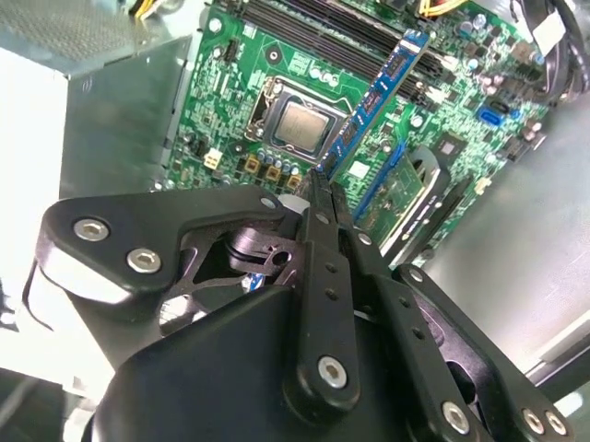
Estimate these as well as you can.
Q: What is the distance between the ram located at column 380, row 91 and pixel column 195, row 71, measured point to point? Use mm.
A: Around 153 mm.
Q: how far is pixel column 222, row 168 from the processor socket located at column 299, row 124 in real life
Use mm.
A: Around 75 mm.
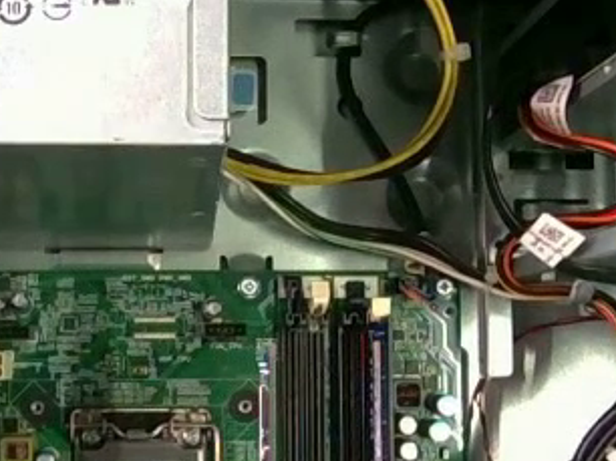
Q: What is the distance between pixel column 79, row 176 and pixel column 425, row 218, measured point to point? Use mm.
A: Around 169 mm.
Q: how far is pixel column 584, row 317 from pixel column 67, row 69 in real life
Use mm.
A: Around 236 mm.
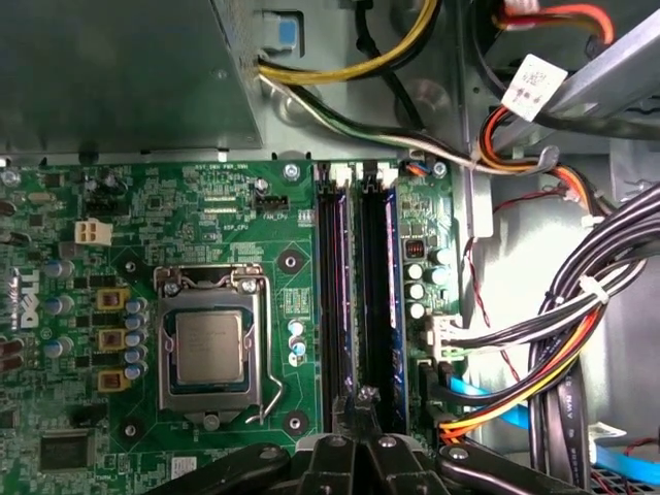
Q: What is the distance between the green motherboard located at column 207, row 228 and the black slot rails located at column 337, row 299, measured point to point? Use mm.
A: Around 70 mm.
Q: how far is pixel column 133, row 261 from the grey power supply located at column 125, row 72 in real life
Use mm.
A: Around 92 mm.
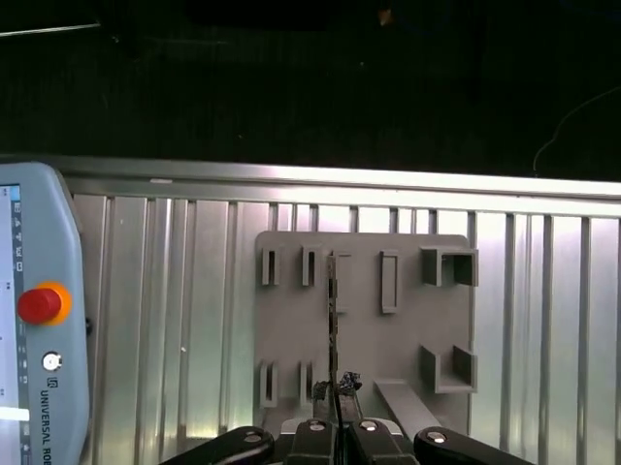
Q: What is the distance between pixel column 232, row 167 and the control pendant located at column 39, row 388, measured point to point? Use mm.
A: Around 257 mm.
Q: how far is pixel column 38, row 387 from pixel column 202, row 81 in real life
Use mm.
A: Around 1031 mm.
